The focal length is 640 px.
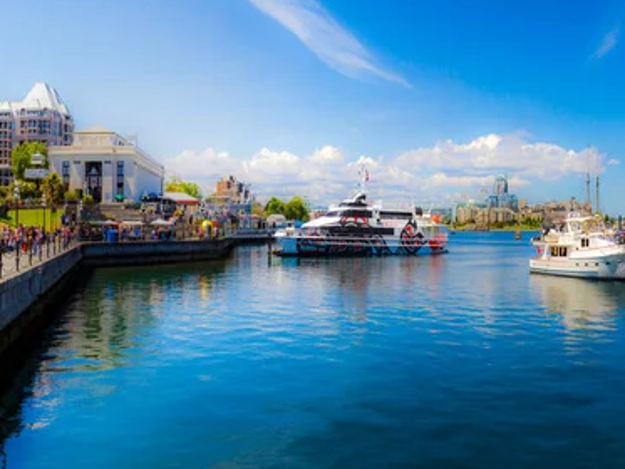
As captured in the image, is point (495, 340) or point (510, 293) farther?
point (510, 293)

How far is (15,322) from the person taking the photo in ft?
85.9

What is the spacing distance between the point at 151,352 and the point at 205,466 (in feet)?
40.5

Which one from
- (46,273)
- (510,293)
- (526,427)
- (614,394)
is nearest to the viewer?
(526,427)

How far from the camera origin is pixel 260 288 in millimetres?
48893

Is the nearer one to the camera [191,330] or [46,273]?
[191,330]

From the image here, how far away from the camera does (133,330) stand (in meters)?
29.7

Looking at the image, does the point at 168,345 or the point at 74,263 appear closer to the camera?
the point at 168,345

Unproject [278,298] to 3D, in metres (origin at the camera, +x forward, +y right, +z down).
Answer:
(42.14, -2.14, 4.23)

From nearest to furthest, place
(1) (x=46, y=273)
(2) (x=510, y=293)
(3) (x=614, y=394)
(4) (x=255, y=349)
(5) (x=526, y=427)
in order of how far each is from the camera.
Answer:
(5) (x=526, y=427) < (3) (x=614, y=394) < (4) (x=255, y=349) < (1) (x=46, y=273) < (2) (x=510, y=293)

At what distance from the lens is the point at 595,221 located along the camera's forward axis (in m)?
72.7

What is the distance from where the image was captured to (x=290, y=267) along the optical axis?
73.3 m

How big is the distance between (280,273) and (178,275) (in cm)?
976

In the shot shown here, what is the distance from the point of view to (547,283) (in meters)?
53.3

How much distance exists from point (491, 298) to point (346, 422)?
29.6 meters

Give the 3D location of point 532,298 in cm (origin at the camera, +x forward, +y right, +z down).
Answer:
(4246, 1498, 441)

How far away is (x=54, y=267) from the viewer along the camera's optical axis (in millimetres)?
40658

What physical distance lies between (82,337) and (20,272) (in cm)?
402

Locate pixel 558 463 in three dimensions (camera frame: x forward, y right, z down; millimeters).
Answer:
(12303, 4909, 4566)

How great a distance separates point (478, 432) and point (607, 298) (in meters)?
32.1

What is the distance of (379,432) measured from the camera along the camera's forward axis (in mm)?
14556

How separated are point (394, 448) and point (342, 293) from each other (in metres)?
32.0

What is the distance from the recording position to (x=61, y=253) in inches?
1880
